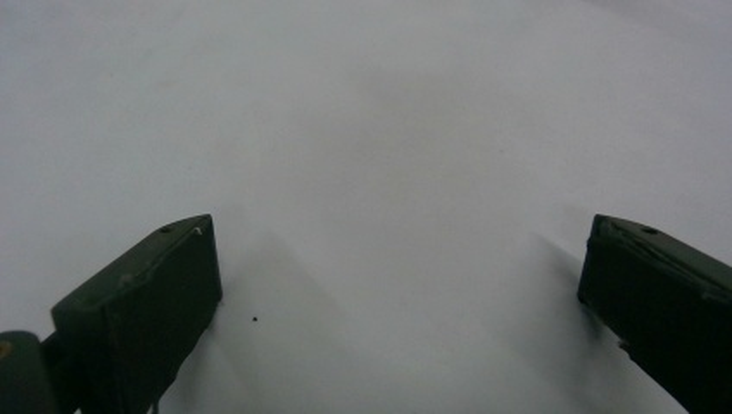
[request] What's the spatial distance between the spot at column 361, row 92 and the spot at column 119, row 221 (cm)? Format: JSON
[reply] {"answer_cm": 8.3}
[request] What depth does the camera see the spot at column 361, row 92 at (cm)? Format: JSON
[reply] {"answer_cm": 12.6}
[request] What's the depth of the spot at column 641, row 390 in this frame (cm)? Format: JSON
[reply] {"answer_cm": 8.6}
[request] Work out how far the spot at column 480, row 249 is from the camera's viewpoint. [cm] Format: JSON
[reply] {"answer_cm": 10.1}
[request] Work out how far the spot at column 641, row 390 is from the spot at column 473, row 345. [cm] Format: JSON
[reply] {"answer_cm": 3.9}
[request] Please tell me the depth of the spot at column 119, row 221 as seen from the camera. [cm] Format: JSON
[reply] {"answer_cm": 10.6}
